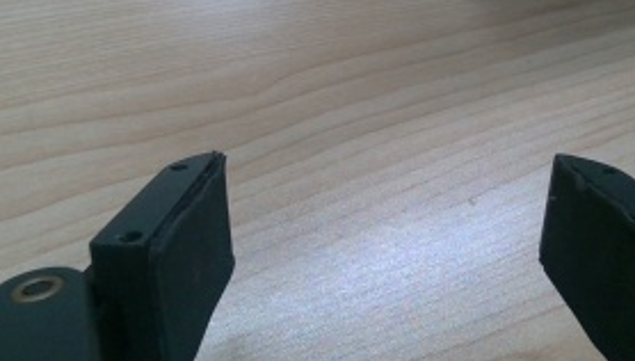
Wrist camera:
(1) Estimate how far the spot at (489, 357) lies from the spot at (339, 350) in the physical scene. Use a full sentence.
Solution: The straight-line distance between the spot at (339, 350) and the spot at (489, 357) is 4.5 cm.
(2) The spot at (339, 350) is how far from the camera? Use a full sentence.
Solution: The z-distance from the camera to the spot at (339, 350) is 13.8 cm.
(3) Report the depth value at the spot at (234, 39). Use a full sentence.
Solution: The camera's distance to the spot at (234, 39) comes out to 20.3 cm.
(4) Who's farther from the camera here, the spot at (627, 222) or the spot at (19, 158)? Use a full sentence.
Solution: Ranking the spot at (627, 222) and the spot at (19, 158) by depth, the farther comes out as the spot at (19, 158).
